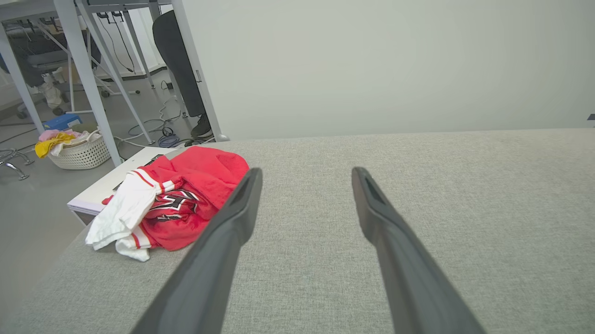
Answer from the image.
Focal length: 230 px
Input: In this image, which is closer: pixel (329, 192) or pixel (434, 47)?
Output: Pixel (329, 192) is nearer the lens.
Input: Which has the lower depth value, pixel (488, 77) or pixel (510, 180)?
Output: Pretty sure it's pixel (510, 180).
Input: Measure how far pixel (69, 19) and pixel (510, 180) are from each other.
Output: Estimated: 50 inches.
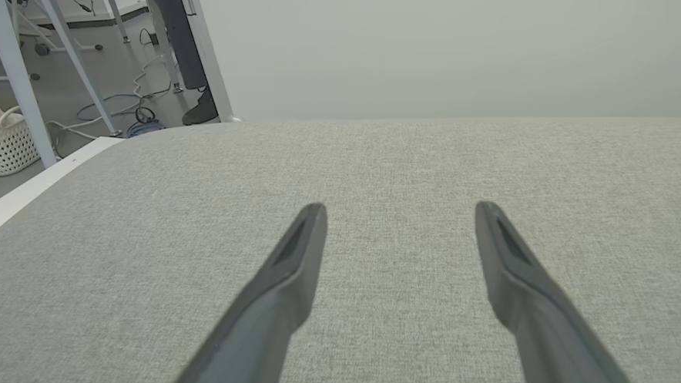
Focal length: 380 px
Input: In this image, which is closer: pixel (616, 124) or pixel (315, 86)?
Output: Pixel (616, 124) is nearer the lens.
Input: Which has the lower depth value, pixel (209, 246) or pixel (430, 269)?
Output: Pretty sure it's pixel (430, 269).
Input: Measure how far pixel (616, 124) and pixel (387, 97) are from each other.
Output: Estimated: 14 inches.
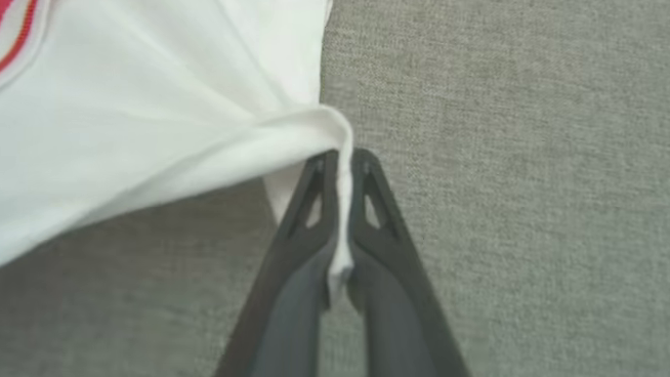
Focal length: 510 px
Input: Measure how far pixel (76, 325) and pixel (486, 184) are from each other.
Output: Estimated: 5 inches.
